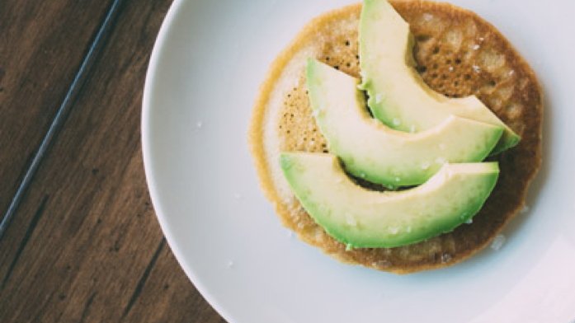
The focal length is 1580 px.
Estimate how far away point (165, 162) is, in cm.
54.9
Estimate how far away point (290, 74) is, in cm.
55.3
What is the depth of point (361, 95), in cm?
54.4
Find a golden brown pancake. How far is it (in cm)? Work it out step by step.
Position in the image: (446, 72)
Edges: (250, 131), (539, 109)
Apparent span = sqrt((539 - 250)^2 + (131 - 109)^2) = 290 px
Actual span ≈ 10.1 cm
Depth = focal length * actual span / apparent span = 1580 * 10.1 / 290 = 55.0 cm
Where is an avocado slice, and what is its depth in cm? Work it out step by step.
Position in the image: (386, 205)
Edges: (297, 196), (484, 203)
Apparent span = sqrt((484 - 297)^2 + (203 - 196)^2) = 187 px
Actual span ≈ 6.3 cm
Depth = focal length * actual span / apparent span = 1580 * 6.3 / 187 = 53.2 cm
